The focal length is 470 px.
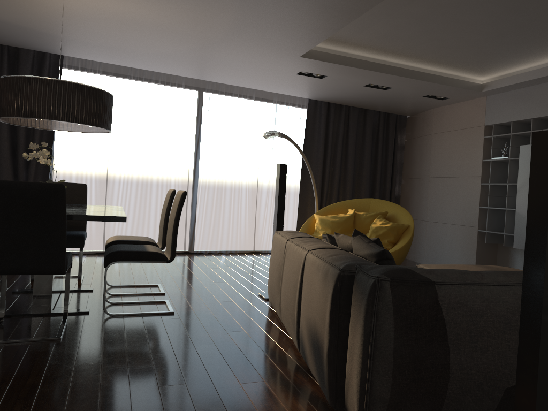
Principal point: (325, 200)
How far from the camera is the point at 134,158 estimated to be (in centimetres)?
663

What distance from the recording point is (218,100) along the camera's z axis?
7.18m

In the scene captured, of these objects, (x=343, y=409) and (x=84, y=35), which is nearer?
(x=343, y=409)

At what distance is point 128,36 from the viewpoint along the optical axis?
4.84 meters

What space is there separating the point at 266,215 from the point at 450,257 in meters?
2.95

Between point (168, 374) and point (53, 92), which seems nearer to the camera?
point (168, 374)

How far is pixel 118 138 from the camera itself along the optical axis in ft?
21.4

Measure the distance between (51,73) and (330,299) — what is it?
5.53m

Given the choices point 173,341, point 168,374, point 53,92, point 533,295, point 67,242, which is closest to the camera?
point 533,295

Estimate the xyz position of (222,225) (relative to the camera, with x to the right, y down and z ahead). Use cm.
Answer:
(-160, 38, 731)

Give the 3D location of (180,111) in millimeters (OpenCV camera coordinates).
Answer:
(-2127, -1316, 6901)

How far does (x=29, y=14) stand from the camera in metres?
4.36

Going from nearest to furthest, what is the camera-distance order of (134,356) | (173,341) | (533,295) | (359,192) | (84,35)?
(533,295) → (134,356) → (173,341) → (84,35) → (359,192)

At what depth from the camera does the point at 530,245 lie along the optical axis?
1687mm

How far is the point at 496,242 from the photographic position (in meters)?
6.38

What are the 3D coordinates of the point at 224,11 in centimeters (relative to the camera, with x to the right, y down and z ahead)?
(-86, -161, 399)

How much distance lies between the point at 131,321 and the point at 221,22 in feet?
8.76

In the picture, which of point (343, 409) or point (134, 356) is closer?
point (343, 409)

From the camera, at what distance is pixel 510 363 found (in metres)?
1.97

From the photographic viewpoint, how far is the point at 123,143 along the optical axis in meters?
6.46

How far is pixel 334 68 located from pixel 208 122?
248cm

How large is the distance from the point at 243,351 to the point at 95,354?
0.84 m

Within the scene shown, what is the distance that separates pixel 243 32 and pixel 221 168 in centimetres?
307
